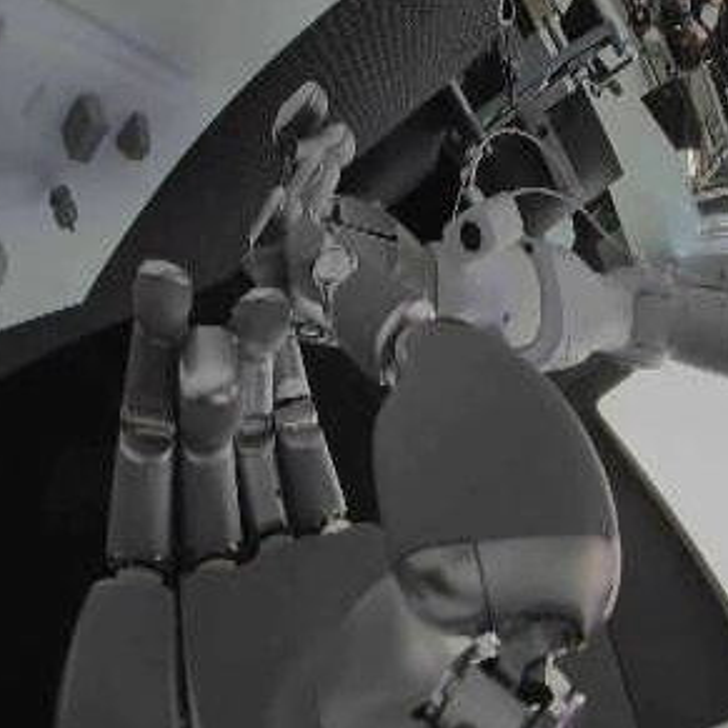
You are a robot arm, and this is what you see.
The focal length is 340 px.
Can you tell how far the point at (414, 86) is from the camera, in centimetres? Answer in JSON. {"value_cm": 44.2}
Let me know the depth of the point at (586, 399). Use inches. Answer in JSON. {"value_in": 91.4}
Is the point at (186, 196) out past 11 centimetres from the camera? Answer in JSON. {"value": true}
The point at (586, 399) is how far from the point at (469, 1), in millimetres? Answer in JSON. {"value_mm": 2673}
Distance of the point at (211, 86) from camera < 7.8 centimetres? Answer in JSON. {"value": false}
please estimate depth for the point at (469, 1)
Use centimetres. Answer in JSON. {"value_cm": 28.1}
